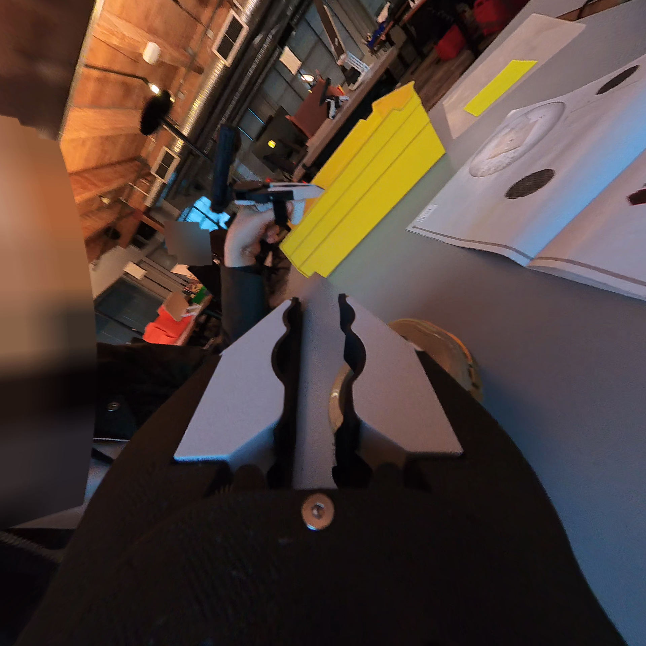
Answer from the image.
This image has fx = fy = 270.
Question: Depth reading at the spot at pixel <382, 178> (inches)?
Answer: 15.9 inches.

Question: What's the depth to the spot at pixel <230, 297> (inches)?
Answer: 19.1 inches.

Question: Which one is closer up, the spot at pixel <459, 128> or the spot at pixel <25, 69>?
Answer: The spot at pixel <459, 128>.

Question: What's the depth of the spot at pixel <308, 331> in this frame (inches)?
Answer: 16.7 inches.

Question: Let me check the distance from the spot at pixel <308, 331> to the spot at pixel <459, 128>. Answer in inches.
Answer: 15.1 inches.

